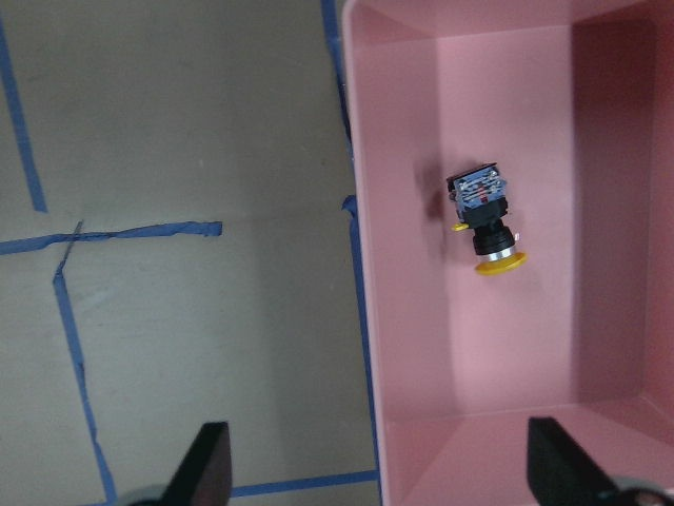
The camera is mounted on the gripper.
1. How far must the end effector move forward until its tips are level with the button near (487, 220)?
approximately 195 mm
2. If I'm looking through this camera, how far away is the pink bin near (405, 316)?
approximately 392 mm
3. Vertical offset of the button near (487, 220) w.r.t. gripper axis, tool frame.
62 mm up
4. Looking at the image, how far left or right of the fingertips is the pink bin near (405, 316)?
40 mm to the right
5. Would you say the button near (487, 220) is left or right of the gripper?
right
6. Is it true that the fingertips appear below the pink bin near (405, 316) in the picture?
yes
